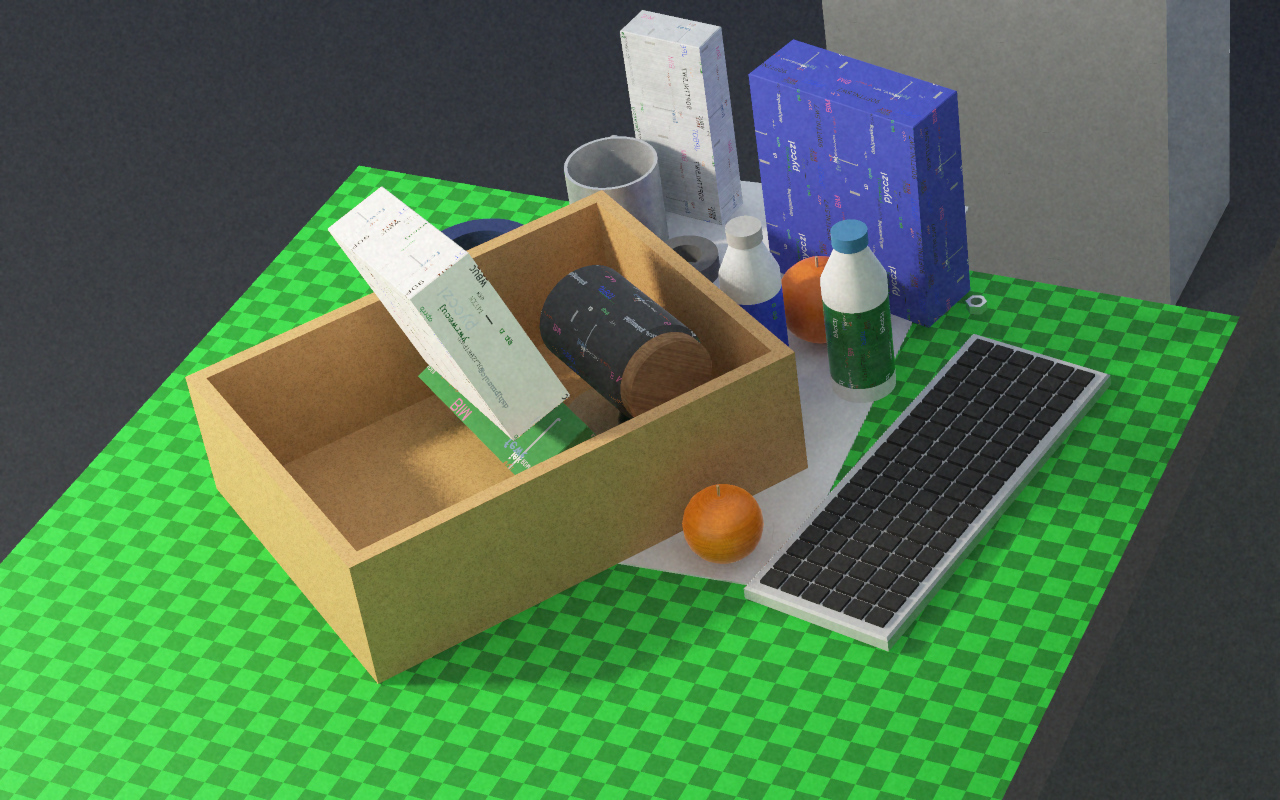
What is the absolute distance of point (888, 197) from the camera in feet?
7.940

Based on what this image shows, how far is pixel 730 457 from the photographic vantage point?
2.302 meters

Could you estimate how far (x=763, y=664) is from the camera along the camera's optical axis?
218.5cm

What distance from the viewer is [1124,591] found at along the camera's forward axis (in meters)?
1.860

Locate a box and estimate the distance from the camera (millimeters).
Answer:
[864,171], 2422 millimeters

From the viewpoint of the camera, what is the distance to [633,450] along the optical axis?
224.1cm

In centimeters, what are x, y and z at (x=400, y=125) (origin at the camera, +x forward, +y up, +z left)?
(451.1, 42.9, 37.4)

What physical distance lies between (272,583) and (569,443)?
0.270m

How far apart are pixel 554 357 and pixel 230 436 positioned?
1.091 ft

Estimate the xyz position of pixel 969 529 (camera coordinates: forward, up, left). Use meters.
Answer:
(2.254, -0.101, -0.257)

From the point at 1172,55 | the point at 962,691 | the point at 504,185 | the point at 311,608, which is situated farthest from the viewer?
the point at 504,185

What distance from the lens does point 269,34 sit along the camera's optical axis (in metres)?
4.782

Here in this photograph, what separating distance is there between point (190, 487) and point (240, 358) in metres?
0.140

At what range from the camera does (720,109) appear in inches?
101.63

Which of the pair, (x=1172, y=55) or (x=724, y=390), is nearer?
(x=724, y=390)

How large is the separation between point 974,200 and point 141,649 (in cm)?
189.7

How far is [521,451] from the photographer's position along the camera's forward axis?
2304mm

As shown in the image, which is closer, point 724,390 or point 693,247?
point 724,390
